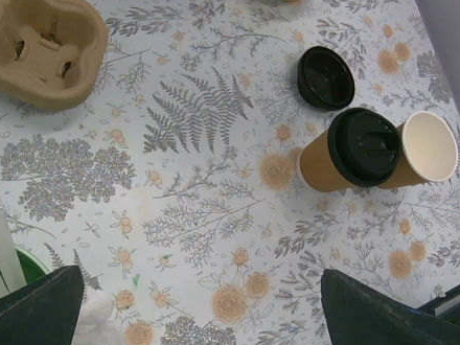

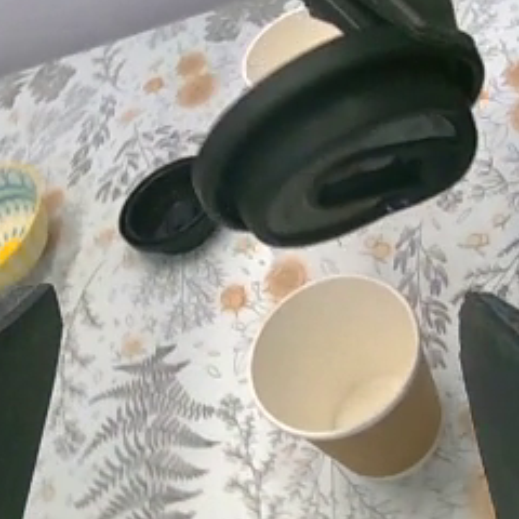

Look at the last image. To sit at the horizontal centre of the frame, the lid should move right.
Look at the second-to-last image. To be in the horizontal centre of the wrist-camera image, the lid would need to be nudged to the left.
